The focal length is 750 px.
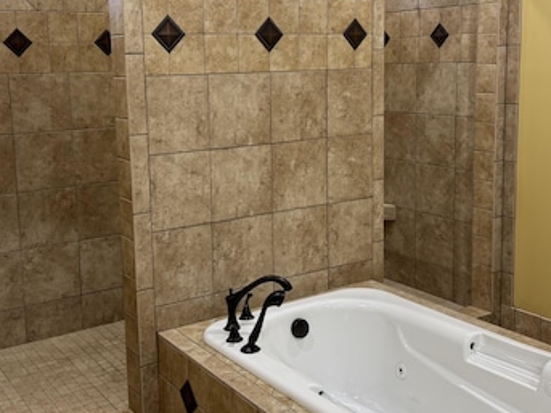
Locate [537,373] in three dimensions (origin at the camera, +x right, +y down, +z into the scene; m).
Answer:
(0.88, 0.56, 2.58)

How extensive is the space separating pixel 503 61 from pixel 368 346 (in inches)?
60.8

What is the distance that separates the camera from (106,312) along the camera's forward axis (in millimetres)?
4207

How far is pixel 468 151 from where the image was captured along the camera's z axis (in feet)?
13.3

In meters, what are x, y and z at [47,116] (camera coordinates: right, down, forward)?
(-1.19, -0.47, 3.85)

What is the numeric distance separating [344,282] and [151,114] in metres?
1.23

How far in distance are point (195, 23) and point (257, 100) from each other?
0.42 m

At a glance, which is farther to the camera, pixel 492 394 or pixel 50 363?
pixel 50 363

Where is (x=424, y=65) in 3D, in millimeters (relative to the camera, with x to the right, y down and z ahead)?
(847, -804, 4248)

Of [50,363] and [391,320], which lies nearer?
[391,320]

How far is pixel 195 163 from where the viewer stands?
2.94 m

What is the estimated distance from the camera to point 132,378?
9.89 ft

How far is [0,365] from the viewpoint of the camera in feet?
12.1

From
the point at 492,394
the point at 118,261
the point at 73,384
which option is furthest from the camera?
the point at 118,261

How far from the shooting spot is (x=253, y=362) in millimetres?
2613

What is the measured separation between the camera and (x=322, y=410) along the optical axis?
2.25 m

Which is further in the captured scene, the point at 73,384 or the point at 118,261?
the point at 118,261

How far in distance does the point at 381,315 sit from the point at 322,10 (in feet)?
4.25

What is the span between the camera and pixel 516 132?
3.65 metres

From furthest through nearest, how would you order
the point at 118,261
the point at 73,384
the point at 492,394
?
the point at 118,261 > the point at 73,384 > the point at 492,394

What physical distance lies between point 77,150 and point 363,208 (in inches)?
62.5

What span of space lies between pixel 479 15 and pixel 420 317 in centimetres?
157

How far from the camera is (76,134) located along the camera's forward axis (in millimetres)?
3956
